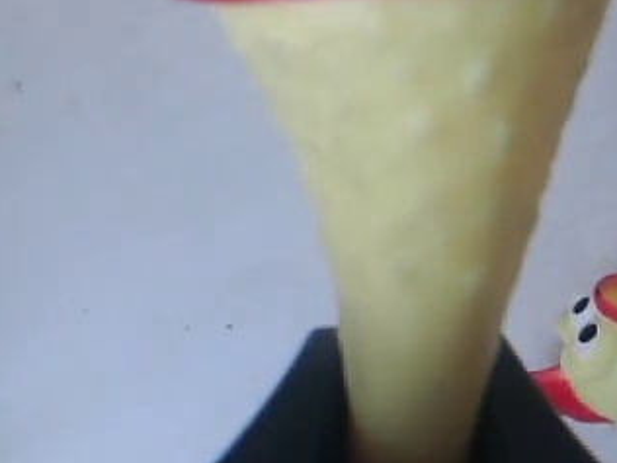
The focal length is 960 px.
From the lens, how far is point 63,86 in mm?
379

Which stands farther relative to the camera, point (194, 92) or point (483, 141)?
point (194, 92)

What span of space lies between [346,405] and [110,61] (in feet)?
0.974

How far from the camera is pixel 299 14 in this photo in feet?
0.247

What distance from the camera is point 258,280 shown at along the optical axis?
355 mm

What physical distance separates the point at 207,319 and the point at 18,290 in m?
0.078

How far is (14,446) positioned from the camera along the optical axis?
38.7 centimetres

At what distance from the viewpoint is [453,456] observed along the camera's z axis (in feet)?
0.321

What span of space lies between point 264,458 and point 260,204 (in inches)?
10.58

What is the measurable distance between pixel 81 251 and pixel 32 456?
7.8 centimetres

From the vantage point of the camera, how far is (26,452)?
0.385m

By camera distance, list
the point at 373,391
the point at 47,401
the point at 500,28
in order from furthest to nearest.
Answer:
the point at 47,401 → the point at 373,391 → the point at 500,28

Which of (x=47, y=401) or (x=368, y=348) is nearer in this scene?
(x=368, y=348)

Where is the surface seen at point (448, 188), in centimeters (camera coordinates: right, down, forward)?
(1.2, -0.4, 8.2)

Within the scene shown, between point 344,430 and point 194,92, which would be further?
point 194,92

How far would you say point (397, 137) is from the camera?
0.080 m

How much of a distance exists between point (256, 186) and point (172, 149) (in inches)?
1.43

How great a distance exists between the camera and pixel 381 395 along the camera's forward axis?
95 mm

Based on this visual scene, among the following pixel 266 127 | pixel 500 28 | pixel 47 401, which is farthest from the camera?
pixel 47 401

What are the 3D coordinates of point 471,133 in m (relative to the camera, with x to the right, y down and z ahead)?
(0.014, -0.008, 0.080)

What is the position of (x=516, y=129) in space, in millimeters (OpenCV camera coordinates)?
(18, -9, 81)

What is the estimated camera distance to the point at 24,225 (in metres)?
0.384

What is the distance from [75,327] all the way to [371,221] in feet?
1.013
